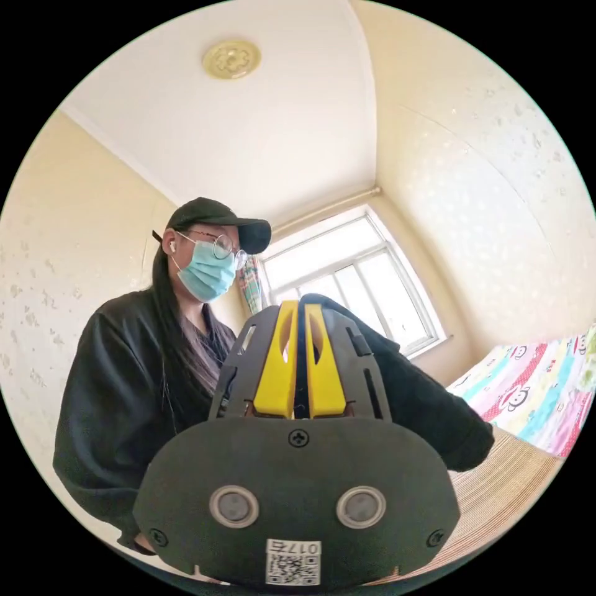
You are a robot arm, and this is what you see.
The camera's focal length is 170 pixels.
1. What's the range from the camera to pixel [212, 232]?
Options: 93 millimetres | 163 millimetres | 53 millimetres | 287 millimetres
287 millimetres
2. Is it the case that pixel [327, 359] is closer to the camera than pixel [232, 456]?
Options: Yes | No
No
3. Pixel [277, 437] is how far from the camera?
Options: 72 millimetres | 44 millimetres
44 millimetres
